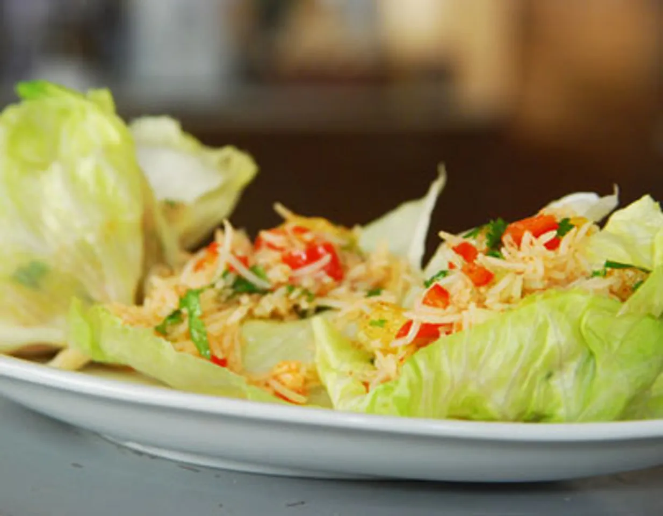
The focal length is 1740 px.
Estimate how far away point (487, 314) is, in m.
0.49
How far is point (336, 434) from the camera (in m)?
0.46
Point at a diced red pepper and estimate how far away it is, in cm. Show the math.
Location: (314, 257)
Opposite edges: (283, 253), (342, 266)
Size in the image = √((342 − 283)² + (266 − 253)²) = 60 px
Real size ≈ 2.0 cm
Distance from the camera = focal length × real size ÷ size in the image = 1740 × 2.0 ÷ 60 = 58.0 cm
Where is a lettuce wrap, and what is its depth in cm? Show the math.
Location: (256, 335)
Opposite edges: (99, 362), (423, 252)
Size in the image = √((423 − 99)² + (362 − 252)²) = 342 px
Real size ≈ 10.6 cm
Distance from the camera = focal length × real size ÷ size in the image = 1740 × 10.6 ÷ 342 = 53.9 cm
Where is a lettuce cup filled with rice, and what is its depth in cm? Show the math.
Location: (258, 303)
Opposite edges: (91, 359), (423, 242)
Size in the image = √((423 − 91)² + (359 − 242)²) = 352 px
Real size ≈ 11.5 cm
Distance from the camera = focal length × real size ÷ size in the image = 1740 × 11.5 ÷ 352 = 56.8 cm
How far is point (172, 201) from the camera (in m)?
0.66
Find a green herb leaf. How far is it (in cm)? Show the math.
Location: (195, 321)
Opposite edges: (188, 289), (207, 359)
Size in the image = √((207 − 188)² + (359 − 289)²) = 73 px
Real size ≈ 2.3 cm
Distance from the camera = focal length × real size ÷ size in the image = 1740 × 2.3 ÷ 73 = 54.8 cm
